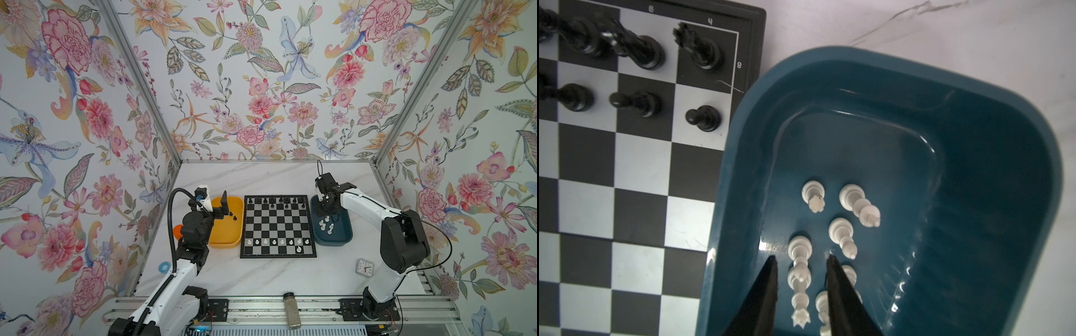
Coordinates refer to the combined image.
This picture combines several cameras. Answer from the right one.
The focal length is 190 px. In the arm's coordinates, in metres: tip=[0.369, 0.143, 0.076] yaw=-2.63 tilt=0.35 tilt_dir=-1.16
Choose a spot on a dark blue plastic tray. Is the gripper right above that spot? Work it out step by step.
Dark blue plastic tray: pixel (989, 174)
Spot straight below the gripper: (796, 216)
Offset right in the picture ≈ 0.121 m
Offset up in the picture ≈ 0.038 m
Picture right, in the arm's axes = (cos(yaw), sin(yaw)) = (cos(-2.63), sin(-2.63)) = (-0.872, -0.490)
Picture up, in the arm's axes = (-sin(yaw), cos(yaw)) = (0.490, -0.872)
Move = offset right * picture right + offset up * picture up = 0.121 * (-0.872, -0.490) + 0.038 * (0.490, -0.872) = (-0.087, -0.092) m
New position = tip + move = (0.369, 0.143) + (-0.087, -0.092) = (0.282, 0.051) m
Length of the move = sqrt((-0.087)^2 + (-0.092)^2) = 0.127 m
Lined up (within 0.02 m)? 0.127 >= 0.02, so no
